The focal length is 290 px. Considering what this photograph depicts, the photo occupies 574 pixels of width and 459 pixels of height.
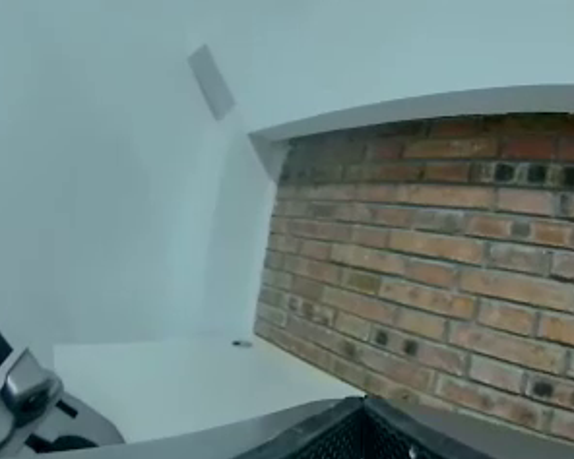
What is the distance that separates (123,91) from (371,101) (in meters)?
0.723

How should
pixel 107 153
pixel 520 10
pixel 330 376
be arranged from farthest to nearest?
pixel 107 153 > pixel 330 376 > pixel 520 10

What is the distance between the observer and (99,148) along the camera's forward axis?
805 millimetres

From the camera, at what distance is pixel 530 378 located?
14.91 inches

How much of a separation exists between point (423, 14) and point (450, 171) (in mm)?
365

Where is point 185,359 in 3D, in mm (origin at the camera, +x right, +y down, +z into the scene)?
(-280, 335, 741)

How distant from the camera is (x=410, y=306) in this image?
23.69 inches

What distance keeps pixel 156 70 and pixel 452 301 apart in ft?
3.455

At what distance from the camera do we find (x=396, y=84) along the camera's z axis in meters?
0.556

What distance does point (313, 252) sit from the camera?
86.5 cm

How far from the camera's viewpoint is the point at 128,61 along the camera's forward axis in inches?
32.75

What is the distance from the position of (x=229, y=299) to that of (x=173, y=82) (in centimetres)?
72.2

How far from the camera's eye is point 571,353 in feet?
1.097

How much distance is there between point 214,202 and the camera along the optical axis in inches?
37.87

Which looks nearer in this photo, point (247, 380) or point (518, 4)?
point (518, 4)

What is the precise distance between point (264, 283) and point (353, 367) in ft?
1.444

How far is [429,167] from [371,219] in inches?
7.72

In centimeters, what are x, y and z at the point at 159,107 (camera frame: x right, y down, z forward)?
(-39.8, -37.3, 88.3)

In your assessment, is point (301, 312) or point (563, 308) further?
point (301, 312)

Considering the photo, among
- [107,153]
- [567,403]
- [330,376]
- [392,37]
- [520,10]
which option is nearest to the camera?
[567,403]

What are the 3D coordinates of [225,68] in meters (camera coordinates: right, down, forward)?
(-0.218, -0.534, 0.948)

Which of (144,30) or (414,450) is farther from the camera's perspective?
(144,30)

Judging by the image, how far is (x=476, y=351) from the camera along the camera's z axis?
0.470 metres
